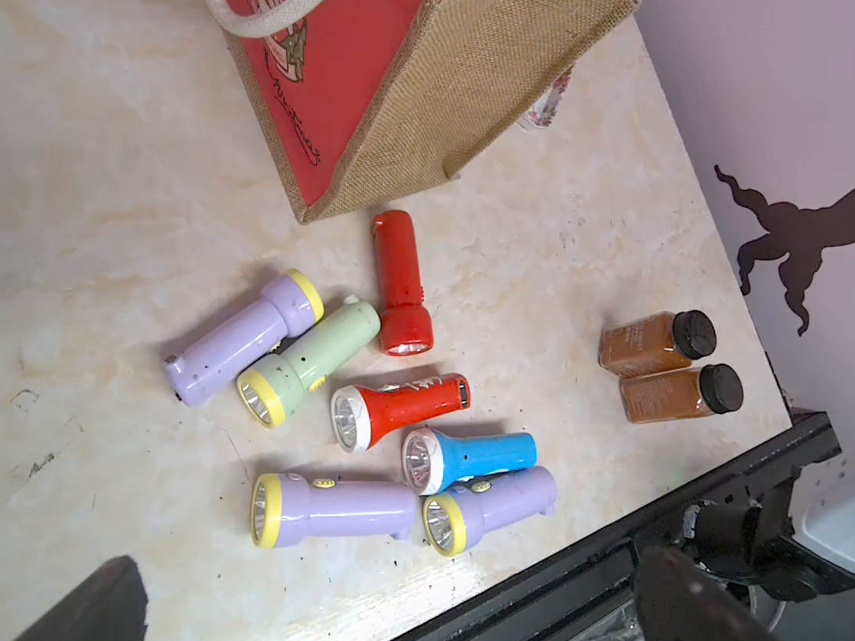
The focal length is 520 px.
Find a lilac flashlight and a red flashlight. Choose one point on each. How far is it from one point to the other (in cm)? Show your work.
Lilac flashlight: pixel (486, 503), depth ~ 42.2 cm
Red flashlight: pixel (404, 317), depth ~ 43.6 cm
Gap across the image ~ 15.7 cm
Depth gap = 43.6 - 42.2 = 1.4 cm
Total distance = sqrt(gap across the image**2 + depth gap**2) = sqrt(15.7**2 + 1.4**2) = 15.8 cm
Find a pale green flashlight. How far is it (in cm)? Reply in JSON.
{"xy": [275, 384], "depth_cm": 37.0}
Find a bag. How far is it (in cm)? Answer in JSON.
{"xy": [393, 58], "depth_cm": 30.3}
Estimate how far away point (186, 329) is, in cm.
39.8
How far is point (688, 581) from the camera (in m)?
0.089
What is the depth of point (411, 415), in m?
0.417
